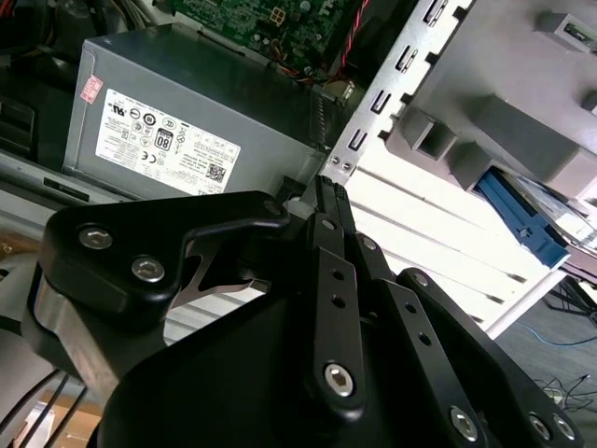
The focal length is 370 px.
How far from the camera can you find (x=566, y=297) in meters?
1.17

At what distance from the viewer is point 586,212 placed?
1.182ft

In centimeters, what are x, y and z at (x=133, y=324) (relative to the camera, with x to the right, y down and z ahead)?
(-3.2, 2.0, 7.1)

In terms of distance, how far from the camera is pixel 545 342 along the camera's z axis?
1.66m

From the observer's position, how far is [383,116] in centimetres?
18.4

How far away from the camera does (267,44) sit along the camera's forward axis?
0.30 meters

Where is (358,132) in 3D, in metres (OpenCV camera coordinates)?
(0.031, -0.046, 0.189)

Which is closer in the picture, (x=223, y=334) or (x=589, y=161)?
(x=223, y=334)

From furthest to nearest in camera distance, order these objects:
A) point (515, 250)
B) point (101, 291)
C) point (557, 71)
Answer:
point (515, 250) > point (557, 71) > point (101, 291)

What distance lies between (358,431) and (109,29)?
0.36 metres

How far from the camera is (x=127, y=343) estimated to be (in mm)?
70

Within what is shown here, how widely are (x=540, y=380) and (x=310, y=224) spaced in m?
2.20

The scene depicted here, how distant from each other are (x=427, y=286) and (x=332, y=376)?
6.3 centimetres

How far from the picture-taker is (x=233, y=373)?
0.213 feet

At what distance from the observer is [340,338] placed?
7.3 cm

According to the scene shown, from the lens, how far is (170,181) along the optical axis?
224 mm

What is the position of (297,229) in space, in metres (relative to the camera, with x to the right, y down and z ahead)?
(0.000, 0.002, 0.121)

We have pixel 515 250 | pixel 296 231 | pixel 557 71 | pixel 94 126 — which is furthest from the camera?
pixel 515 250

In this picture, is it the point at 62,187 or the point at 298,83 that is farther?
the point at 298,83

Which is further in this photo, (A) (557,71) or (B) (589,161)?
(A) (557,71)

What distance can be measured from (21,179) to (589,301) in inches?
56.85

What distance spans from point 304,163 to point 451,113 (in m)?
0.20
